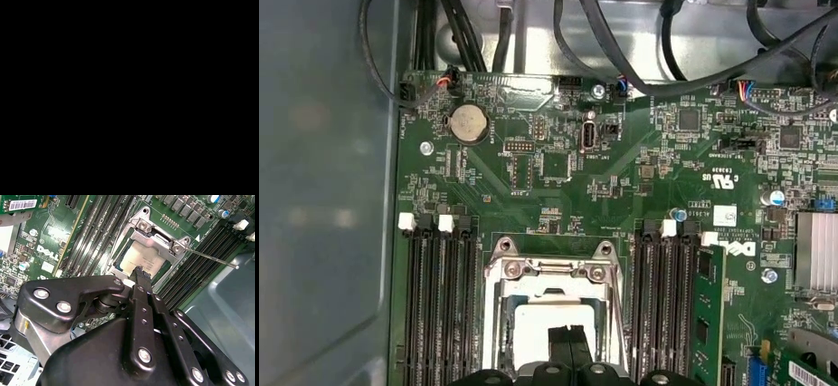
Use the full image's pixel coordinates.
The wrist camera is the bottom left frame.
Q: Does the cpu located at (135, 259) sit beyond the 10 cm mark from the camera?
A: Yes
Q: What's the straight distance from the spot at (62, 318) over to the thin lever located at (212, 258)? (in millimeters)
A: I'd say 127 mm.
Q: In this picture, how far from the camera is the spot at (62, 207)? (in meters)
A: 0.160 m from the camera.
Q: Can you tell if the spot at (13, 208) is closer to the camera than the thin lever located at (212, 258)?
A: Yes
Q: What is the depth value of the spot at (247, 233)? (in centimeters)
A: Somewhere near 15.5 cm.
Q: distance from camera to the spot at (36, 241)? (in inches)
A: 7.0 in from the camera.
